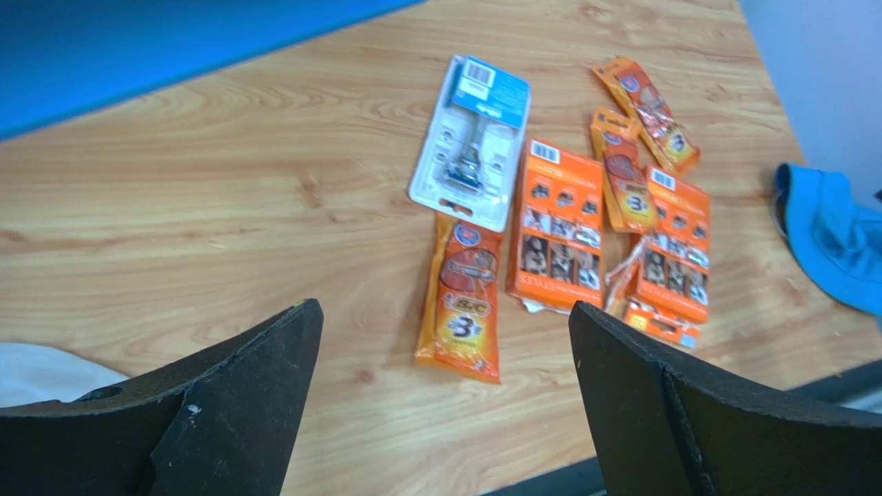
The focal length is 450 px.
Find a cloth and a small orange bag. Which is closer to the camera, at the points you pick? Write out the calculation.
Cloth: at (831, 226), depth: about 63.0 cm
Small orange bag: at (457, 346), depth: about 38.2 cm
Depths: 38.2 < 63.0
Closer to the camera: small orange bag
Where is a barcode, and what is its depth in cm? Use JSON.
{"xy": [543, 150], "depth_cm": 48.7}
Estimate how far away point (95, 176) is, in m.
0.35
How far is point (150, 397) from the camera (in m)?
0.07
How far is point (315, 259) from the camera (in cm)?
39.0
